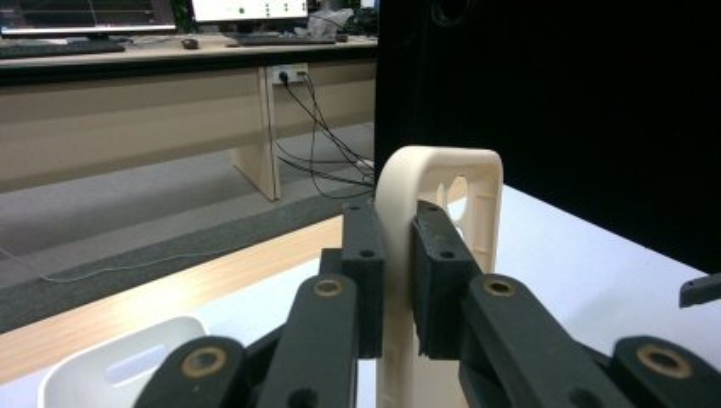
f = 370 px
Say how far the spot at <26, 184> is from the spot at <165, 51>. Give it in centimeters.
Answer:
Close to 71.9 centimeters.
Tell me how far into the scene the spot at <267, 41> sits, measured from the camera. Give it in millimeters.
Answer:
I'd say 1633 millimeters.
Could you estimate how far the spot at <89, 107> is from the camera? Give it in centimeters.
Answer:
Depth: 135.3 centimeters.
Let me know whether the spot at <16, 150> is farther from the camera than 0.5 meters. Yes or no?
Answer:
yes
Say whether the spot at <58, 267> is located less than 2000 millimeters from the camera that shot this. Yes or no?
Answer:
yes
